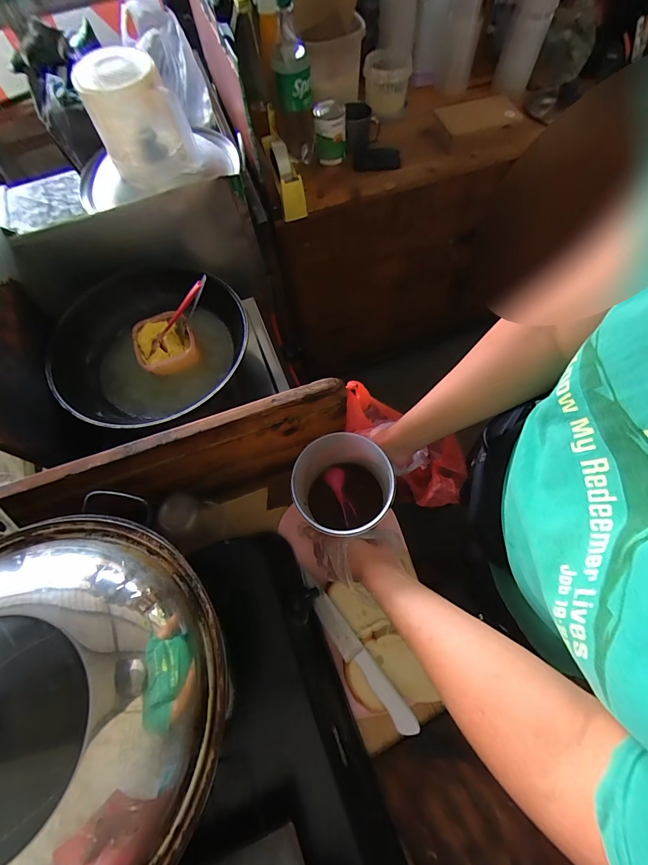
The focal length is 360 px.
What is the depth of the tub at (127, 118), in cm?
64.4
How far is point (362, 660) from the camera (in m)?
0.510
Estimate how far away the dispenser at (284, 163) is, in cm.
81.6
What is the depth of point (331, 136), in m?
0.821
